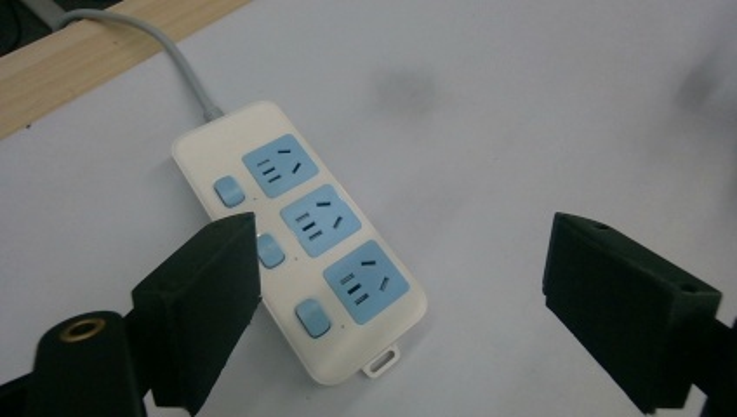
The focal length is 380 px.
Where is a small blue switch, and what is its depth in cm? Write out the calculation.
Location: (310, 313)
Edge pixels: (303, 301), (323, 334)
Apparent span = sqrt((323 - 303)^2 + (334 - 301)^2) = 39 px
Actual span: about 1.8 cm
Depth = focal length * actual span / apparent span = 380 * 1.8 / 39 = 17.5 cm
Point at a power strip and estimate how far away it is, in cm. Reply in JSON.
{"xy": [345, 294], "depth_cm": 19.2}
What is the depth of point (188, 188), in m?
0.238
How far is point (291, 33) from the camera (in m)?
0.307
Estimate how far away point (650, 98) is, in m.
0.327
